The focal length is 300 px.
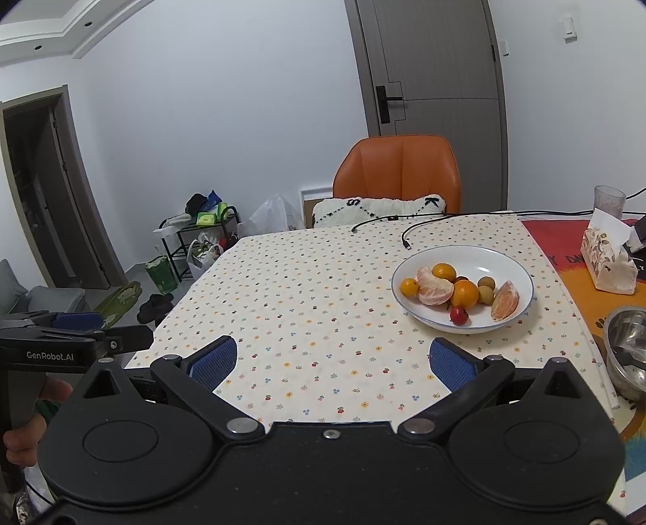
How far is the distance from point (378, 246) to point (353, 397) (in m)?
0.360

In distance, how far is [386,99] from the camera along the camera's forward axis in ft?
5.195

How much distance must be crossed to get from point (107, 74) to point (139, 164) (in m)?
0.940

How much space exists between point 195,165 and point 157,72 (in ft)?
2.761

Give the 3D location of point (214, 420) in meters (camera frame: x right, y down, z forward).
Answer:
(-0.026, 0.034, 0.056)

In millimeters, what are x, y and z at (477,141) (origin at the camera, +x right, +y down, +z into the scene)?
(903, -778, 1605)

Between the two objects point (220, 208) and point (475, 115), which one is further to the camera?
point (220, 208)

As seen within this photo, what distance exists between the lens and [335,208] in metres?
1.049

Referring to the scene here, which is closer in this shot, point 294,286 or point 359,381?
point 359,381

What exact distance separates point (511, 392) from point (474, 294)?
0.320 meters

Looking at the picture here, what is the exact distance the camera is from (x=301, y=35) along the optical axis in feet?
4.745

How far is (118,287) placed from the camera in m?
2.429

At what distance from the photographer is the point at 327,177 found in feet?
6.236

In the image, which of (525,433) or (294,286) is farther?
(294,286)

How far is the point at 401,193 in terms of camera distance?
1.058m

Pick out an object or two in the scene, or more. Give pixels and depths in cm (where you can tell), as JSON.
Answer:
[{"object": "glass", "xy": [609, 200]}, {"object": "tissue box", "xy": [610, 259]}, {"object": "red fruit", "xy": [459, 315], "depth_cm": 35.5}, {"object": "steel bowl", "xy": [628, 343]}, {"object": "white bowl", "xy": [513, 263], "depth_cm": 40.4}]

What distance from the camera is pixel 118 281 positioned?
2.408 m

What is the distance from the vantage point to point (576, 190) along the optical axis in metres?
0.898
